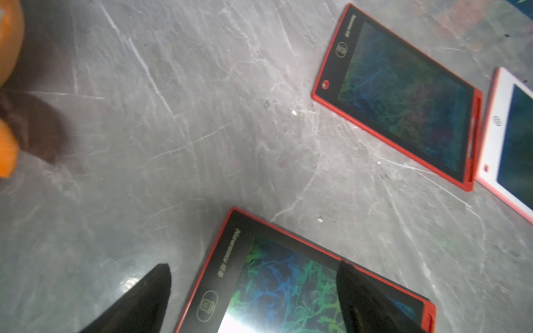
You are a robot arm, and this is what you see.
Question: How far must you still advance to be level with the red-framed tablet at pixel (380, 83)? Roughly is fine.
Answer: Around 18cm forward.

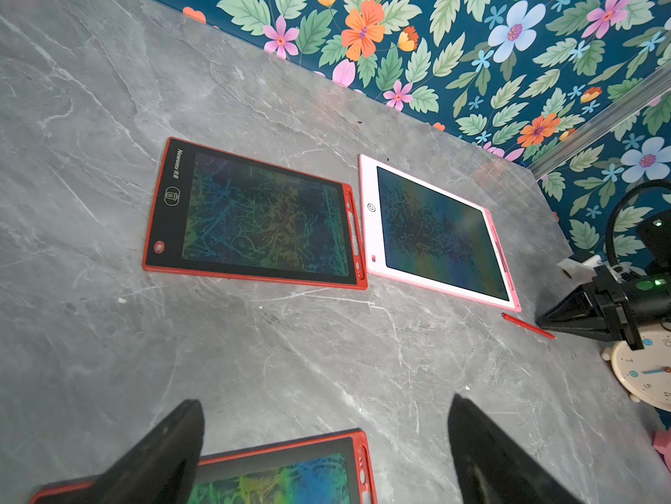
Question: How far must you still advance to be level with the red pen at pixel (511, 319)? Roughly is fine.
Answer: Around 27cm forward.

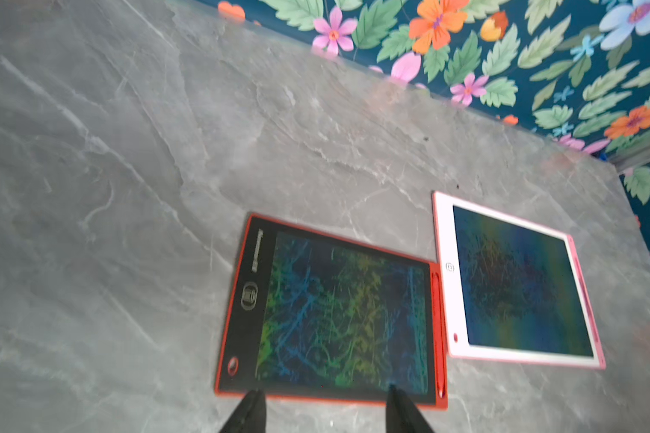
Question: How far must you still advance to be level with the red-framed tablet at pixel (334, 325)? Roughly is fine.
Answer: Around 14cm forward.

